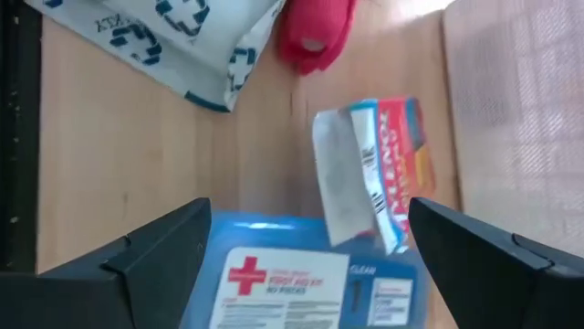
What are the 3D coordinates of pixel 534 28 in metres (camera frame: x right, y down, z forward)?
(0.175, -0.098, 0.211)

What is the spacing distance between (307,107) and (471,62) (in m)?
0.16

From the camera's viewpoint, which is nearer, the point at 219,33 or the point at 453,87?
the point at 219,33

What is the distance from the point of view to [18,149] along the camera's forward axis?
5.23 inches

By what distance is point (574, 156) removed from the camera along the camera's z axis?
0.20 m

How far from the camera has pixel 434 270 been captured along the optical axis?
0.304ft

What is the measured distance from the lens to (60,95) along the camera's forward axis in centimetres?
14.1

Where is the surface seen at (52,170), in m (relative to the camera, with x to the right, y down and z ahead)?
(-0.113, 0.003, 0.139)

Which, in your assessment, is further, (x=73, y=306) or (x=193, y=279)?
(x=193, y=279)

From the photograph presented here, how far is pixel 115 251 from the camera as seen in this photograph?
0.07 metres

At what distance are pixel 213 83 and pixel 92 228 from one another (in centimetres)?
9.8

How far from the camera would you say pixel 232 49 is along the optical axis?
137 mm

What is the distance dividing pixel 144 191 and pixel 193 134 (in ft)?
0.13

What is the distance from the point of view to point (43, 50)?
0.454 ft

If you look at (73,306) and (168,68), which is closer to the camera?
(73,306)

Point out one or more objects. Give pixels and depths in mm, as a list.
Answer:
- blue-white box [292,283]: 149 mm

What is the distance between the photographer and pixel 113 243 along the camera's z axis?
6.9cm

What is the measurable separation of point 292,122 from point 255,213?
66mm
